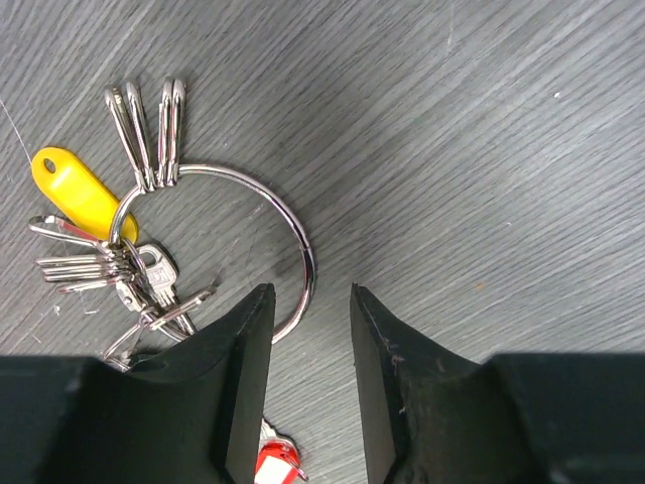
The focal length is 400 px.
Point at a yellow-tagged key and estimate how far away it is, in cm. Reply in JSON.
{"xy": [61, 175], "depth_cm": 15.0}
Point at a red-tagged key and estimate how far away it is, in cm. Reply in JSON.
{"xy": [278, 459], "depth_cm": 19.7}
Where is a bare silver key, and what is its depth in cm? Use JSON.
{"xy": [162, 271], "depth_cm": 16.5}
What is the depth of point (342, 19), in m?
0.12
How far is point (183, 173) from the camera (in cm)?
14.6
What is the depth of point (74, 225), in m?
0.16
